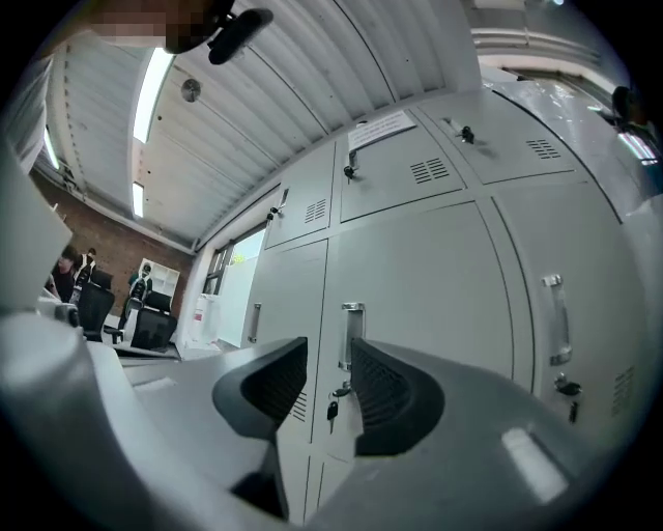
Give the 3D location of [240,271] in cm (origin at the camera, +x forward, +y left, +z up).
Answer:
(226.2, 138.3, -13.3)

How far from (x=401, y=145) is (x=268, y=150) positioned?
1755 mm

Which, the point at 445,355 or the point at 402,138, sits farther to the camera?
the point at 402,138

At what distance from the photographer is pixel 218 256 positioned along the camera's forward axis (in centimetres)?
327.6

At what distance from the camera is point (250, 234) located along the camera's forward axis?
8.385ft

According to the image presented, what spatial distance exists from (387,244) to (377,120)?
0.49m

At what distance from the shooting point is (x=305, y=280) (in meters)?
0.34

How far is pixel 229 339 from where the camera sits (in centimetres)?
184.3

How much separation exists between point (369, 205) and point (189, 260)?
5050mm

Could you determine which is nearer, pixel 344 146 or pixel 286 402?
pixel 286 402

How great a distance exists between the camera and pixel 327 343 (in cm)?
25.4

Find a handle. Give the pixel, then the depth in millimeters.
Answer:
(352, 322), 245 millimeters

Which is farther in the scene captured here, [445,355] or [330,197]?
[330,197]

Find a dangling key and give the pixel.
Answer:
[332,410]

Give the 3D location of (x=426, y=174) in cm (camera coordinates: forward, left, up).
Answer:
(26.0, -19.4, 17.6)

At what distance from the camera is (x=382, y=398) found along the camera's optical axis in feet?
0.23

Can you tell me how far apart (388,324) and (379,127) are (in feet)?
1.85

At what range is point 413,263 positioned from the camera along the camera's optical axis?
0.22 meters

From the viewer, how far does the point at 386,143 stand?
35.4 centimetres
